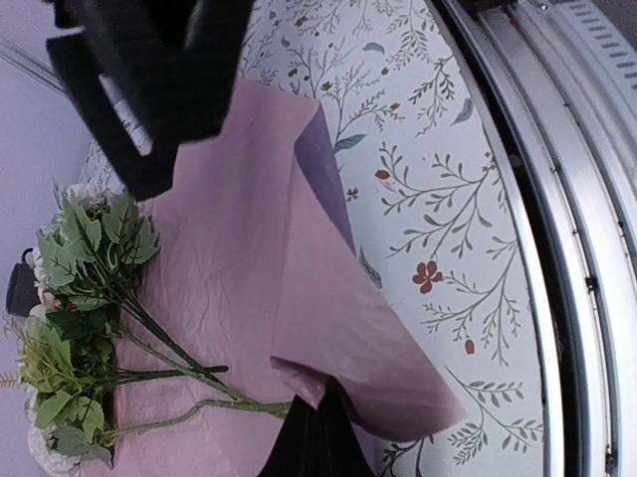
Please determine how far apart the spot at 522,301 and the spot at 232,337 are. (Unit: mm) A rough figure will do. about 203 mm
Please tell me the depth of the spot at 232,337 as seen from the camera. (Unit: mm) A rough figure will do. about 249 mm
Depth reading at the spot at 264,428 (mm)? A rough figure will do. about 208 mm
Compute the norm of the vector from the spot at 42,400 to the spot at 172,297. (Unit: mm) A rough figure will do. about 186 mm
